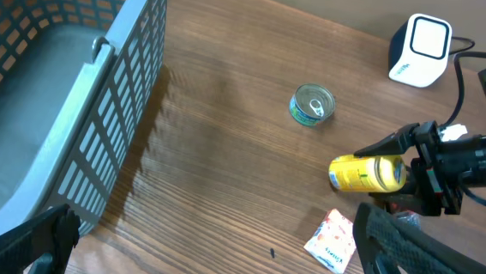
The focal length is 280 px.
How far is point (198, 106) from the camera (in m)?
0.507
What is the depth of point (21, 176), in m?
0.389
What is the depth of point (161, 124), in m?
0.482
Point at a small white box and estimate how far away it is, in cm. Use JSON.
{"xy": [330, 245], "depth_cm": 38.2}
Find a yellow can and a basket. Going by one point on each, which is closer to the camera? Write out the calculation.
Yellow can: pixel (368, 174), depth ≈ 37.5 cm
Basket: pixel (54, 27), depth ≈ 50.9 cm
Compare the depths: 37.5 < 50.9
Closer to the camera: yellow can
